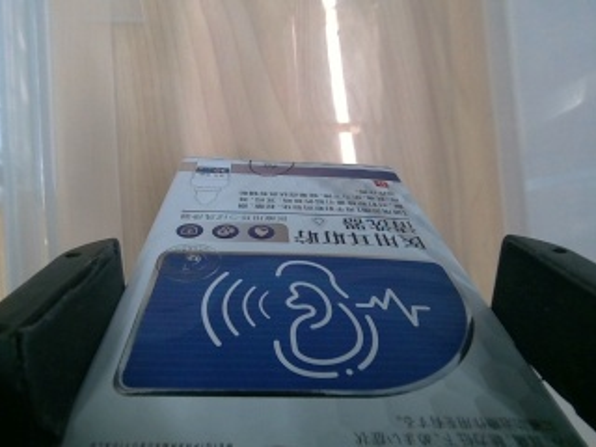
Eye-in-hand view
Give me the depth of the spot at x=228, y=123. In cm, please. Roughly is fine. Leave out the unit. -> 20
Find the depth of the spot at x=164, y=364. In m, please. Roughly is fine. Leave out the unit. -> 0.07
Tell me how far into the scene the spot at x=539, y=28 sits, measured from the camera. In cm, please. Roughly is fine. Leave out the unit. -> 24
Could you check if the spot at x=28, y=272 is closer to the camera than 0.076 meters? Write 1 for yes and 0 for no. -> 0
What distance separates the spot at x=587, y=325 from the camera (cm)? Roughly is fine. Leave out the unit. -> 7
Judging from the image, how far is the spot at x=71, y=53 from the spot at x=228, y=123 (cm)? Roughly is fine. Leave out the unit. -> 8
